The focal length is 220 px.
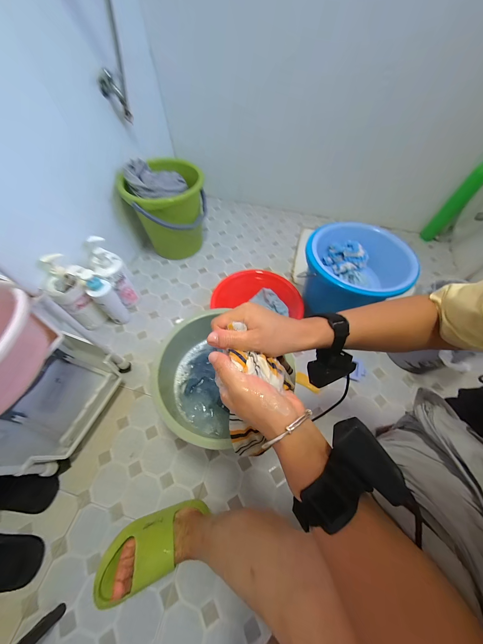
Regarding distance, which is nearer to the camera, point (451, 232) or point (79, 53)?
point (79, 53)

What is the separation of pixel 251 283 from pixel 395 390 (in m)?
0.635

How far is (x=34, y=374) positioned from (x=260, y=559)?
0.502m

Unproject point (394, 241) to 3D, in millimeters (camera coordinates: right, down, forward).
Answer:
(515, -269, 750)

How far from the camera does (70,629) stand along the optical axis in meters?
0.481

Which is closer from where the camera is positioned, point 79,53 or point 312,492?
point 312,492

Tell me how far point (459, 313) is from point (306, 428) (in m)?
0.232

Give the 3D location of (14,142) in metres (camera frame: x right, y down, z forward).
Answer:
(-0.638, -0.504, 0.627)

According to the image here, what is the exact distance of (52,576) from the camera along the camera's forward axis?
0.522 metres

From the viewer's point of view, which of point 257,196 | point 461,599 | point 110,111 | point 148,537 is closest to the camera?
point 461,599

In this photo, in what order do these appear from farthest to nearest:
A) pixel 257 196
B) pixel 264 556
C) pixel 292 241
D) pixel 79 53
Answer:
1. pixel 257 196
2. pixel 292 241
3. pixel 79 53
4. pixel 264 556

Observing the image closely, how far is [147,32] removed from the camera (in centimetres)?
83.1

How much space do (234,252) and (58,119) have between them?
725 mm

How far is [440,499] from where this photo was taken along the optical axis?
247 mm

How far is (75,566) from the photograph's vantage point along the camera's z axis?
53.0 centimetres

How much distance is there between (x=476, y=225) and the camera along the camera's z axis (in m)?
0.986

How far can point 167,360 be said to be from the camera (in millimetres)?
679

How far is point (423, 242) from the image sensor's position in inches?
45.66

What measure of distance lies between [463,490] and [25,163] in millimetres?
1186

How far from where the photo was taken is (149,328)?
2.892 feet

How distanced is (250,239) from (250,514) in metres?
1.113

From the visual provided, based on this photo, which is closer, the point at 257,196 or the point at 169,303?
the point at 169,303

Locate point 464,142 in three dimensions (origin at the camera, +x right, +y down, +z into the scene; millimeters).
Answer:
(896, -720, 895)
